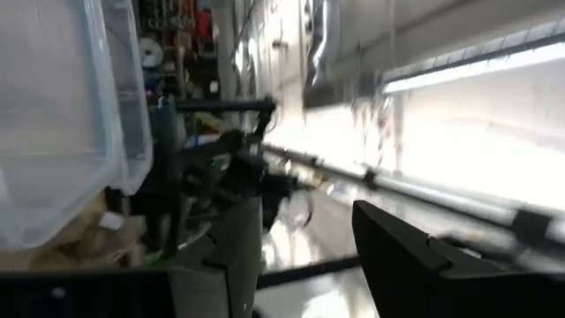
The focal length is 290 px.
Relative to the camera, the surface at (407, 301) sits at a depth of 69 millimeters.
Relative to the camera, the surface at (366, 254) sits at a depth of 92 millimeters.
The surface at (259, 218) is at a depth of 92 millimeters.
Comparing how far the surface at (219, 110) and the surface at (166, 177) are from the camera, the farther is the surface at (219, 110).
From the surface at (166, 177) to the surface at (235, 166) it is 265 millimeters.
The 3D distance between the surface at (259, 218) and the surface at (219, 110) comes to 1060 millimeters.
